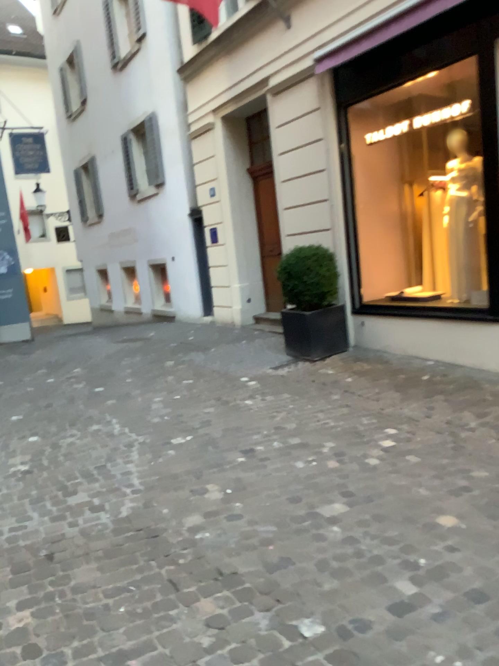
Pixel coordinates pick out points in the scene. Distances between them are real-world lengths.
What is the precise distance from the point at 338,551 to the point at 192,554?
0.70m

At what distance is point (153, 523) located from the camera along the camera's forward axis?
115 inches

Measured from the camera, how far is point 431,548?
259 centimetres

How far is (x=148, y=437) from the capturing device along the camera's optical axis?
170 inches

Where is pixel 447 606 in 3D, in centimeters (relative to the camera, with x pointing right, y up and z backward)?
(80, -112, -218)

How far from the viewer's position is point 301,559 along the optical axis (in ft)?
8.33

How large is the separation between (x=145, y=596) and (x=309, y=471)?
58.8 inches

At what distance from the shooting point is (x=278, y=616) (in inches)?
84.6

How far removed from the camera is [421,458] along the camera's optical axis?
3.69 meters

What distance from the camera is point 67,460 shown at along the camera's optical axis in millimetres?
3857

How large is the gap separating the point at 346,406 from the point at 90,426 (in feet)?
7.35

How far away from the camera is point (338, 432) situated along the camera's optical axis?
4258 millimetres

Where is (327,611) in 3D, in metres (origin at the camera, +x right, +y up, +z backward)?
(0.31, -1.13, -2.17)

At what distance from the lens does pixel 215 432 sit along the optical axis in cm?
438

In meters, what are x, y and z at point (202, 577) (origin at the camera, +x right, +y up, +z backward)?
(-0.20, -1.12, -2.43)

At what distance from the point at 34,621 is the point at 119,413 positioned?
9.36ft
